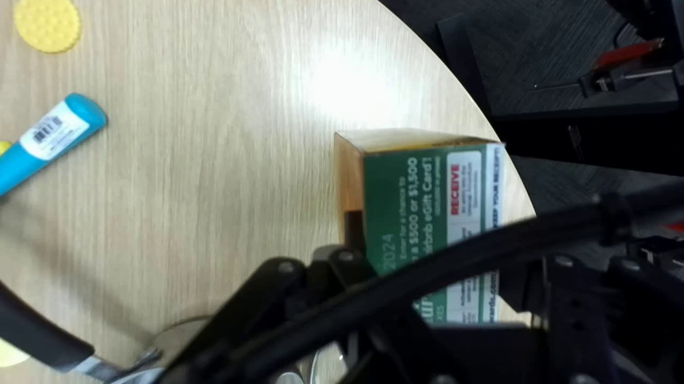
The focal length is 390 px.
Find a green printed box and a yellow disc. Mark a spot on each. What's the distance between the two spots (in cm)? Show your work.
Green printed box: pixel (421, 176), depth ≈ 14.0 cm
Yellow disc: pixel (46, 17), depth ≈ 30.2 cm
Difference in the image plane ≈ 28.8 cm
Depth difference = 30.2 - 14.0 = 16.2 cm
Straight-line distance = sqrt(difference in the image plane^2 + depth difference^2) = sqrt(28.8^2 + 16.2^2) = 33.0 cm
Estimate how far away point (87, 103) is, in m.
0.299
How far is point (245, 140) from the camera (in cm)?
33.3
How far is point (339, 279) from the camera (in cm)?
11.4
